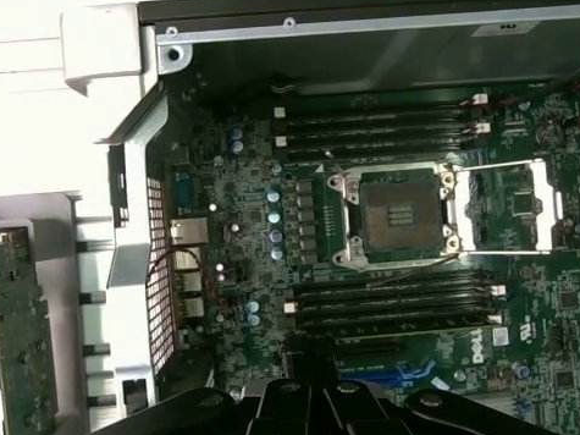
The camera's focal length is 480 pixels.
Work out how far the gpu near (22, 350) is from the camera's viewpoint. Tell me briefly.

I'd estimate 305 millimetres.

What's the camera's distance to the motherboard near (258, 276)? Tell me briefly.

349 millimetres.

For this image, determine the depth of the CPU socket near (398, 214). Tell me briefly.

That's 350 millimetres.

What depth would a depth sensor at the camera report for the surface at (257, 106)? Tell me briefly.

It's roughly 341 millimetres from the lens.

What is the depth value of the surface at (493, 252)? Tell me briefly.

329 millimetres or so.

What's the camera depth reading for the surface at (421, 65)? Tell me briefly.

Maybe 300 millimetres.

What's the camera's distance to the surface at (453, 251)? Tell me briefly.

About 351 millimetres from the camera.

